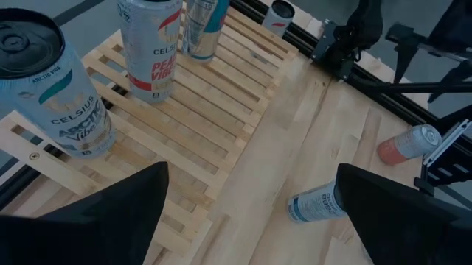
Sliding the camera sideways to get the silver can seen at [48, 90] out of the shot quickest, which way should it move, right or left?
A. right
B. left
A.
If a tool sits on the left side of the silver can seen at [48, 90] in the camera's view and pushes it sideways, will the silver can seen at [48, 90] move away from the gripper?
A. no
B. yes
A.
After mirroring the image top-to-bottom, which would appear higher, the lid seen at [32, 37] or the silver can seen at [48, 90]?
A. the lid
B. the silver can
B.
